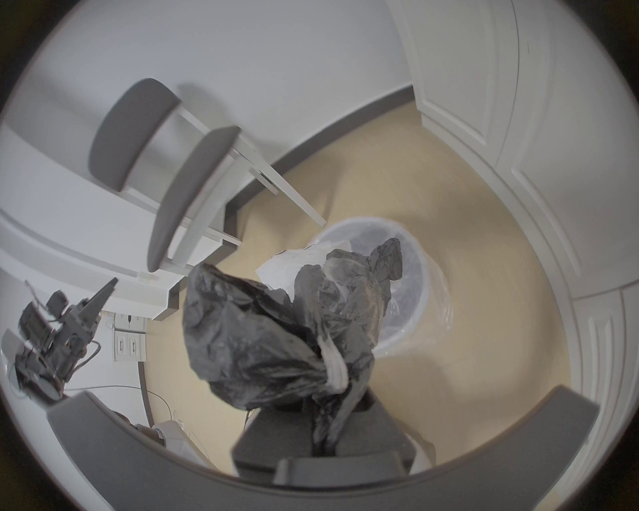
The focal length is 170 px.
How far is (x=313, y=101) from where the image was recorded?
0.567m

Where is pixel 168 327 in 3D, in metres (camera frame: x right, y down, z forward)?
(-1.301, 0.599, 1.118)

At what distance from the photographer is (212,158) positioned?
0.273 m

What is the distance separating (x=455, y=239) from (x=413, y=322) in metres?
0.353

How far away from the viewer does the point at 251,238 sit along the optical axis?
83.6 cm

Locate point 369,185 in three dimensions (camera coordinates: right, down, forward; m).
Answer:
(0.188, -0.268, 0.594)

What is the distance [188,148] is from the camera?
1.865 ft

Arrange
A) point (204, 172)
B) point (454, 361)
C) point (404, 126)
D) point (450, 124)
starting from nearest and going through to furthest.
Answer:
point (204, 172), point (454, 361), point (450, 124), point (404, 126)

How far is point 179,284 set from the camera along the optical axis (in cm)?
103.0

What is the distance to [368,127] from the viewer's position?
68.5cm

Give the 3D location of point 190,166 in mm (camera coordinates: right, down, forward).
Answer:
(-339, -240, 354)

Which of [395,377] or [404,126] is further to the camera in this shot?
[404,126]

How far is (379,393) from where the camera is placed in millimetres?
385

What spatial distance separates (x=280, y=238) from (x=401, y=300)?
22.73 inches

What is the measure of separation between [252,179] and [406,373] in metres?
1.040

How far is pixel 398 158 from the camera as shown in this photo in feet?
1.849

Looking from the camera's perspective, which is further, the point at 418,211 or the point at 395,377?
the point at 418,211

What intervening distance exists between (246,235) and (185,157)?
49.6 centimetres

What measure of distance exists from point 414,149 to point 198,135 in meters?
0.888

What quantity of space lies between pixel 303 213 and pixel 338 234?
0.424 metres

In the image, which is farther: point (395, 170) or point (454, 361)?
point (395, 170)

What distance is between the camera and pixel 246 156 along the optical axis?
32.8 centimetres

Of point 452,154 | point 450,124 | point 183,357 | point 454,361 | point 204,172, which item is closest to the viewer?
point 204,172
